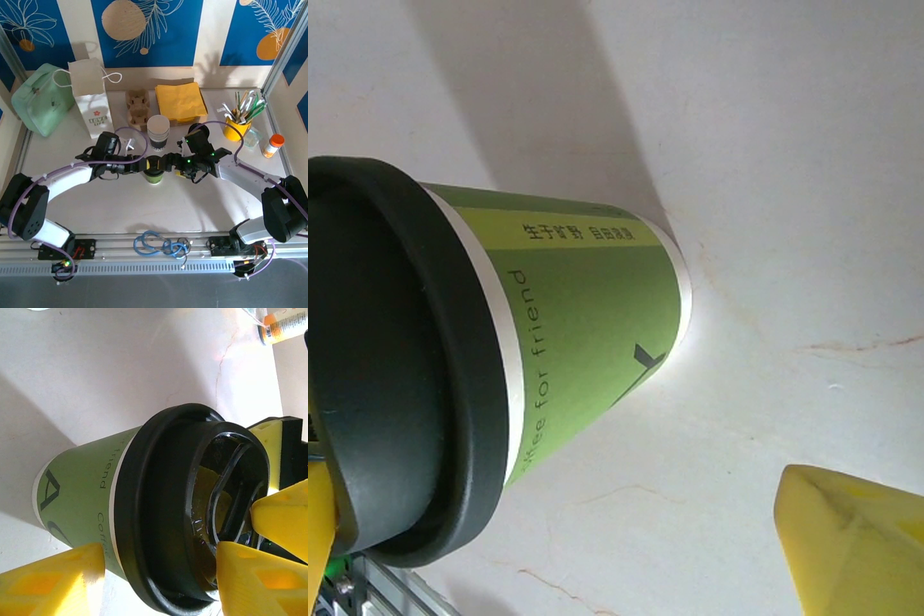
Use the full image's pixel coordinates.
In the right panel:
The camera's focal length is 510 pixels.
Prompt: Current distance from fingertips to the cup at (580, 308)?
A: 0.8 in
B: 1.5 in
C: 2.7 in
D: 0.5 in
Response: B

